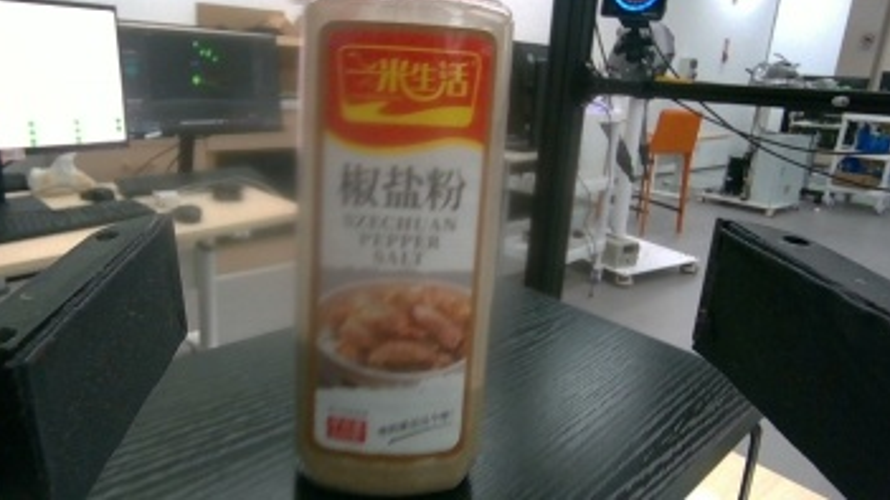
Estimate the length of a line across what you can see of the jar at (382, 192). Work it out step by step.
True span ≈ 6.7 cm
Opposite edges: (301, 190), (501, 196)
Apparent span = √((501 − 301)² + (196 − 190)²) = 200 px
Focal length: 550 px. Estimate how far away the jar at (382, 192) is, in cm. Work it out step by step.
Depth = focal length × true span / apparent span = 550 × 6.7 / 200 = 18.4 cm
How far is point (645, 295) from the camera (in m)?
2.737
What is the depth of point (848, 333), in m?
0.065
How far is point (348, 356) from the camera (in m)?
0.184
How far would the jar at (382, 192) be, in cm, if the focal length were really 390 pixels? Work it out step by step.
Depth = focal length × true span / apparent span = 390 × 6.7 / 200 = 13.1 cm
